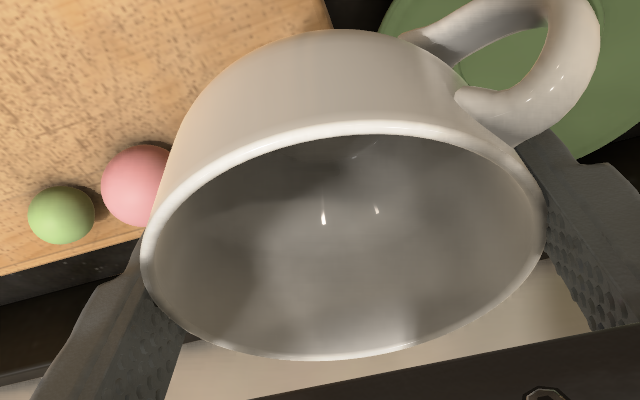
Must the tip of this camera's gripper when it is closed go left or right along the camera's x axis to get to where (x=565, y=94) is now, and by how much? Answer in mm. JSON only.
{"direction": "right", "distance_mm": 36}

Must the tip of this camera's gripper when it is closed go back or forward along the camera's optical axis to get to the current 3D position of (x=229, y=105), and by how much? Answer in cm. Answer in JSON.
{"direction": "back", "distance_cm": 4.7}

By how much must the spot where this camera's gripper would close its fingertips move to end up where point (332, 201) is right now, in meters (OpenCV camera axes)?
(-0.003, 0.000, 0.022)

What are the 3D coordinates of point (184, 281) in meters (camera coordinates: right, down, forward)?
(-0.033, 0.020, 0.135)

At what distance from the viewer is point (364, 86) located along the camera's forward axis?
99mm

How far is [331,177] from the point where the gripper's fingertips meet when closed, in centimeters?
2.3

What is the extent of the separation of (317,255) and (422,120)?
0.085m

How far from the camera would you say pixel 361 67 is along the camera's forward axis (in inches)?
4.08

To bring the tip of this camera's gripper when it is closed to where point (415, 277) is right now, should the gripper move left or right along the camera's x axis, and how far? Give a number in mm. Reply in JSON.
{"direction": "right", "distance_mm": 21}

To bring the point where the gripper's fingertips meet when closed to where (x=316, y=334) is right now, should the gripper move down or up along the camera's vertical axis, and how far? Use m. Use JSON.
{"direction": "down", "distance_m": 0.038}

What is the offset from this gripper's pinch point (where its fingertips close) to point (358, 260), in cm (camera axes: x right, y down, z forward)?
(0.5, 1.8, 1.7)

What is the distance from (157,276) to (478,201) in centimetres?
8.2

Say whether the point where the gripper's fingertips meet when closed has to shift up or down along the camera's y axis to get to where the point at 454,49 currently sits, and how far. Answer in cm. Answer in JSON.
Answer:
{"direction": "up", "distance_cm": 3.4}

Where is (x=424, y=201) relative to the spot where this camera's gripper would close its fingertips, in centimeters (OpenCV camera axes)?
(2.4, 0.0, 1.1)

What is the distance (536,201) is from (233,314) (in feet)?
0.270

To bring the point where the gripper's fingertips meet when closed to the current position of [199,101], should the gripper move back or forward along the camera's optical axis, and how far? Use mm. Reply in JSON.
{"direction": "back", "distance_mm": 34}

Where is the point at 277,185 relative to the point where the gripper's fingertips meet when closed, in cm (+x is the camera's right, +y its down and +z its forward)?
(-2.0, -0.5, 1.8)

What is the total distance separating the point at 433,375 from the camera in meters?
0.063

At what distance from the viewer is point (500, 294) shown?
137 millimetres

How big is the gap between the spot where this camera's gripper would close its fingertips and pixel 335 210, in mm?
22
